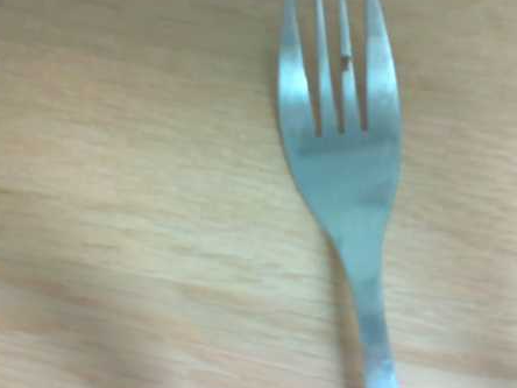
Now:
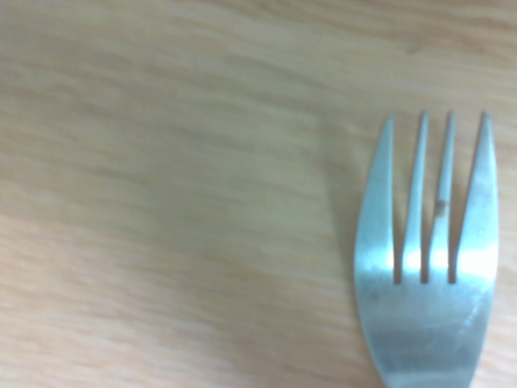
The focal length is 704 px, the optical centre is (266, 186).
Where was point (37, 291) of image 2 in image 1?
[24, 101]
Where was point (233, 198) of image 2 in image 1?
[191, 20]
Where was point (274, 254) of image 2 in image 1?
[227, 68]
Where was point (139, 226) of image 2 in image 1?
[111, 45]
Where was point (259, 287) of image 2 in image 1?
[214, 96]
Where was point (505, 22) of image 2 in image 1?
out of view
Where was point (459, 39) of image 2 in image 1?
out of view
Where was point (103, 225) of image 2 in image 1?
[80, 44]
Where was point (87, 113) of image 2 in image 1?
out of view
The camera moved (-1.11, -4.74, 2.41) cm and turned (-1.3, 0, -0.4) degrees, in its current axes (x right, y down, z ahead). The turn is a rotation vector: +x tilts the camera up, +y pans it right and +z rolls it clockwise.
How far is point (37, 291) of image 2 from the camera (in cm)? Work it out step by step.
Match in image 1: (24, 101)
Lens distortion: small
Without the rotation = (24, 101) rotated by (1.3, 0, 0.4) degrees = (24, 83)
Shift in y = 83 - 291 = -208 px
Pixels from centre = 83 - 186 = -103 px
Depth = (focal length · move down - pixels from centre · move ahead) / shift = (704 · (-4.74) - (-103) · 2.41) / (-208) = (-3336.96 - (-248.23)) / (-208) = -3088.73 / (-208) = 14.8 cm
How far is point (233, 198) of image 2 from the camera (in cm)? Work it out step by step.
Match in image 1: (191, 20)
Lens distortion: small
Without the rotation = (191, 20) rotated by (1.3, 0, 0.4) degrees = (192, 3)
Shift in y = 3 - 198 = -195 px
Pixels from centre = 3 - 186 = -183 px
Depth = (focal length · move down - pixels from centre · move ahead) / shift = (704 · (-4.74) - (-183) · 2.41) / (-195) = (-3336.96 - (-441.03)) / (-195) = -2895.93 / (-195) = 14.9 cm
